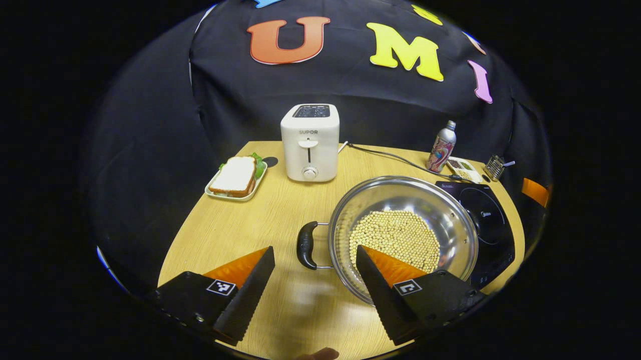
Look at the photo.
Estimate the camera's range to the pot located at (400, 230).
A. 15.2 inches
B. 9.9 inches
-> B
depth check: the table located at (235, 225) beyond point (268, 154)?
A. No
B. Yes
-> A
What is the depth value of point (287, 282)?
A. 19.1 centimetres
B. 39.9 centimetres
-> A
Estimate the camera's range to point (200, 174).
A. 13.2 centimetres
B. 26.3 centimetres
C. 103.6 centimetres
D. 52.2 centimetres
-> D
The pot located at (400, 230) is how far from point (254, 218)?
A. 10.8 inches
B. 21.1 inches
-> A
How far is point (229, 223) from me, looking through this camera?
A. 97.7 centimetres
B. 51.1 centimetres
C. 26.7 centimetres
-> C
